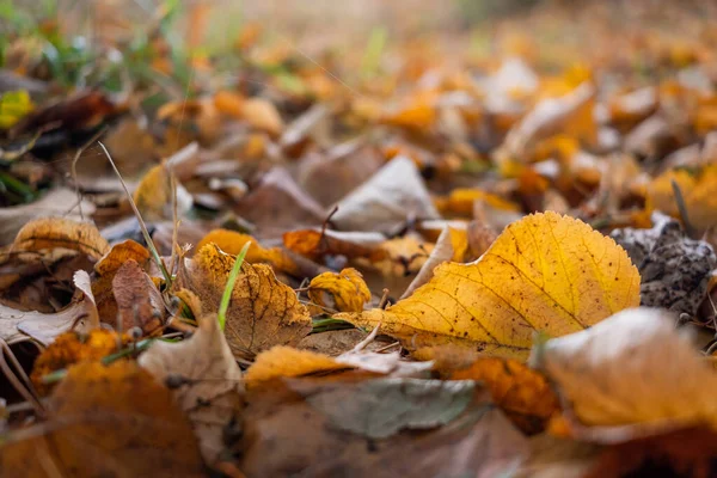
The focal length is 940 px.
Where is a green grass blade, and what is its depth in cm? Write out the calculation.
Pixel: (231, 286)
Edges: (220, 328), (250, 240)
Size in the image = √((250 - 220)² + (328 - 240)²) = 93 px
Physical size ≈ 2.3 cm
Depth = focal length × physical size / size in the image = 940 × 2.3 / 93 = 23.2 cm
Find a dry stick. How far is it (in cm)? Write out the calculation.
Pixel: (140, 221)
Edges: (100, 141), (171, 285)
Size in the image = √((171 - 100)² + (285 - 141)²) = 161 px
Physical size ≈ 4.3 cm
Depth = focal length × physical size / size in the image = 940 × 4.3 / 161 = 25.1 cm
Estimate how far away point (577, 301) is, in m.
0.24
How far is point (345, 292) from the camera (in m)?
0.27
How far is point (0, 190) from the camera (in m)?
0.33
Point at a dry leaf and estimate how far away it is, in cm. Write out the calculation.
Pixel: (516, 289)
Edges: (335, 316), (629, 261)
Size in the image = √((629 - 335)² + (316 - 261)²) = 299 px
Physical size ≈ 7.8 cm
Depth = focal length × physical size / size in the image = 940 × 7.8 / 299 = 24.5 cm
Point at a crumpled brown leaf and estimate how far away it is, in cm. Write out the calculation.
Pixel: (201, 381)
Edges: (195, 311), (219, 458)
Size in the image = √((219 - 195)² + (458 - 311)²) = 149 px
Physical size ≈ 3.4 cm
Depth = focal length × physical size / size in the image = 940 × 3.4 / 149 = 21.4 cm
